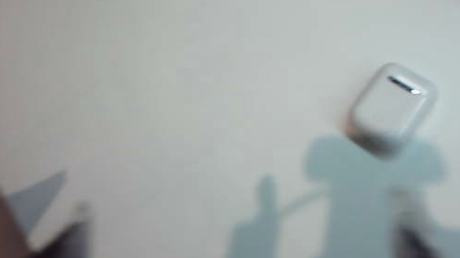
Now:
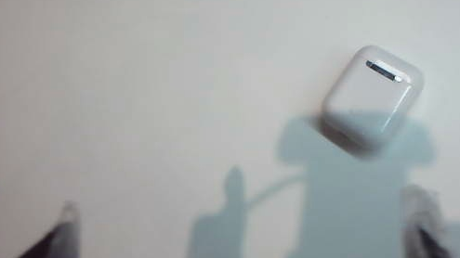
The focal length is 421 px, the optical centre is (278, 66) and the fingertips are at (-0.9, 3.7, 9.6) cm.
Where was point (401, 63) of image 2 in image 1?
[419, 79]
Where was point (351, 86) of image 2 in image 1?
[374, 97]
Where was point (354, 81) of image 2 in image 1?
[377, 93]
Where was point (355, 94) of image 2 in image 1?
[378, 104]
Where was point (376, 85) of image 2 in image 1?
[396, 97]
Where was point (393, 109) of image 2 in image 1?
[410, 117]
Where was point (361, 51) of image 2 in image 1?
[384, 67]
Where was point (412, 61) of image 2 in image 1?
[428, 76]
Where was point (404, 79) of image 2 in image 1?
[421, 92]
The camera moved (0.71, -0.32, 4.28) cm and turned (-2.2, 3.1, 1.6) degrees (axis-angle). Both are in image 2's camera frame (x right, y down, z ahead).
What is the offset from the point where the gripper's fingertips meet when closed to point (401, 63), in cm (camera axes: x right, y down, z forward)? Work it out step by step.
Same point in image 1: (419, 79)
Lens distortion: small
Without the rotation = (419, 79) rotated by (2.2, -3.1, -1.6) degrees = (394, 59)
Parallax in x = 394 - 401 = -7 px, too small to triangulate
Depth by eye ≈ 24.0 cm
Right of the camera = (x - centre x) · depth / focal length = (401 - 278) · 24.0 / 421 = 7.0 cm
Down from the camera = (y - centre y) · depth / focal length = (63 - 66) · 24.0 / 421 = -0.2 cm
Offset = (right, down, depth) - fingertips = (7.0, -0.2, 24.0) - (-0.9, 3.7, 9.6) = (7.9, -3.9, 14.4) cm
Would the fingertips close on that exact spot? no
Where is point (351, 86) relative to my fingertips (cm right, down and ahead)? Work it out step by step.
Same point in image 1: (374, 97)
Lens distortion: small
Without the rotation = (374, 97) rotated by (2.2, -3.1, -1.6) degrees = (351, 78)
Parallax in y = 78 - 86 = -8 px, too small to triangulate
Depth by eye ≈ 23.8 cm
Right of the camera = (x - centre x) · depth / focal length = (351 - 278) · 23.8 / 421 = 4.1 cm
Down from the camera = (y - centre y) · depth / focal length = (86 - 66) · 23.8 / 421 = 1.1 cm
Offset = (right, down, depth) - fingertips = (4.1, 1.1, 23.8) - (-0.9, 3.7, 9.6) = (5.0, -2.6, 14.2) cm
Would the fingertips close on that exact spot? no
